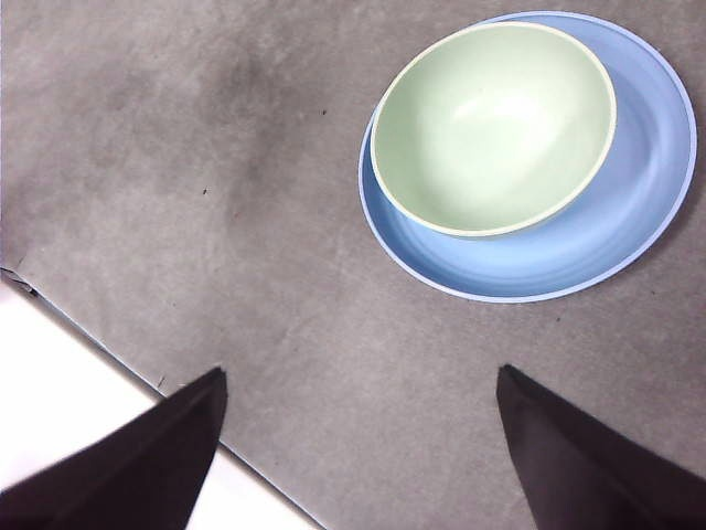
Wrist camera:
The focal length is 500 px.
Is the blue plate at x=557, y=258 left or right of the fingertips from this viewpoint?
right

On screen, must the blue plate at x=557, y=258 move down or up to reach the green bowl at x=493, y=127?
up

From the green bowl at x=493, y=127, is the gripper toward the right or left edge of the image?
left

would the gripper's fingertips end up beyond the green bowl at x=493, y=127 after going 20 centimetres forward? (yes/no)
no

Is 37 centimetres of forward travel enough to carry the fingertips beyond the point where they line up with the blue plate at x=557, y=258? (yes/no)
yes

